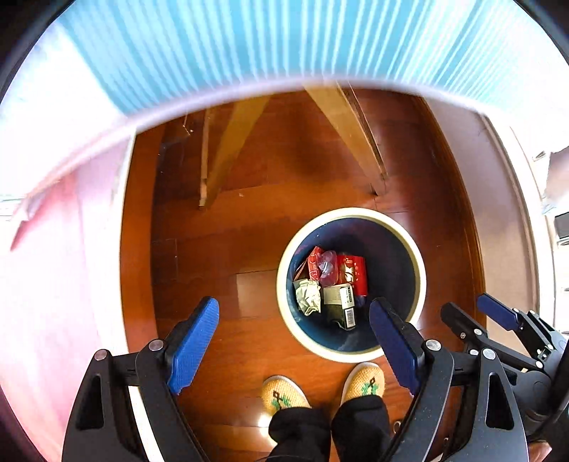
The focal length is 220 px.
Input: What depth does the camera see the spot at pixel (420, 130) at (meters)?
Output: 0.656 meters from the camera.
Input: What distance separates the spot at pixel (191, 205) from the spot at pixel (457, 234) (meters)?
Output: Around 0.867 meters, point to point.
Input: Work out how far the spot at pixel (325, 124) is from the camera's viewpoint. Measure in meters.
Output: The spot at pixel (325, 124) sits about 0.647 meters away.
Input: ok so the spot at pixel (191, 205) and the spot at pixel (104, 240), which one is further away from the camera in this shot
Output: The more distant is the spot at pixel (191, 205).
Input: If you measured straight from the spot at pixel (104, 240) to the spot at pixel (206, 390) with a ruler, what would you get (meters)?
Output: Approximately 0.525 meters.
